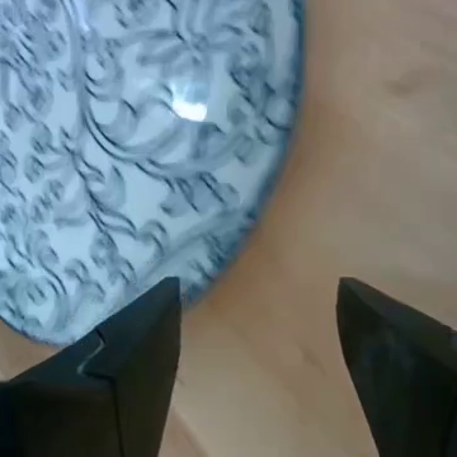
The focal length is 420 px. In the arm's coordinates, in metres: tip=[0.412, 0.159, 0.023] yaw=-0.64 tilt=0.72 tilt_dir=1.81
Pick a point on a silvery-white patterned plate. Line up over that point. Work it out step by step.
Silvery-white patterned plate: at (119, 99)
Going straight down, the gripper lands at: (321, 291)
Gap right in the picture ≈ -0.070 m
Gap up in the picture ≈ 0.071 m
Picture right, in the arm's axes = (cos(yaw), sin(yaw)) = (cos(-0.64), sin(-0.64)) = (0.802, -0.597)
Picture up, in the arm's axes = (-sin(yaw), cos(yaw)) = (0.597, 0.802)
Move = gap right * picture right + gap up * picture up = -0.070 * (0.802, -0.597) + 0.071 * (0.597, 0.802) = (-0.014, 0.099) m
Target = tip + move = (0.412, 0.159) + (-0.014, 0.099) = (0.398, 0.258) m
Length of the move = sqrt((-0.014)^2 + 0.099^2) = 0.100 m
Lined up already (within 0.02 m)? 0.100 >= 0.02, so no
